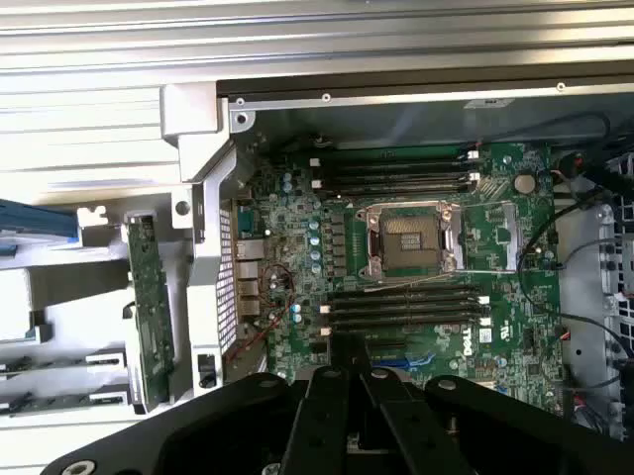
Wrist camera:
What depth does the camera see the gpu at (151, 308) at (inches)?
About 13.0 in from the camera.
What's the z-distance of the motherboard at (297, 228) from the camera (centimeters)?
37.0 cm, roughly.
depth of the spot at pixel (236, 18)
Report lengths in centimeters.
Maybe 38.6 cm.
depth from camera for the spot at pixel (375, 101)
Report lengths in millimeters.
Looks like 223 mm.
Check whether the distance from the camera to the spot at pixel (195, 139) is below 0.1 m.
No
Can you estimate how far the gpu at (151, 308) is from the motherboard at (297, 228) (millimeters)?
It comes to 147 mm.
